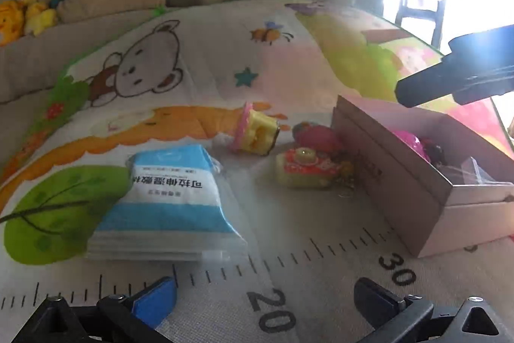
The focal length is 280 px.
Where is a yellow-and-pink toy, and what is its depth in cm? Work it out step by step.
Pixel: (256, 134)
Endpoints: (249, 154), (263, 113)
Size in pixels = sqrt((263 - 249)^2 + (154 - 113)^2) = 43 px
Physical size: about 4.6 cm
Distance = focal length * physical size / size in pixels = 280 * 4.6 / 43 = 30.0 cm
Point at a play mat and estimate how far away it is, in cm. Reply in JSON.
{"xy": [301, 234], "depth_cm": 21.3}
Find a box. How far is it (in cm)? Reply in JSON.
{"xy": [407, 188], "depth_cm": 20.5}
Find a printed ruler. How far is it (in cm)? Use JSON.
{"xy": [282, 260], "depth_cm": 19.0}
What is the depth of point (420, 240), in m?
0.193
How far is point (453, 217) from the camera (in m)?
0.176
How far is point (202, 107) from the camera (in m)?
0.449
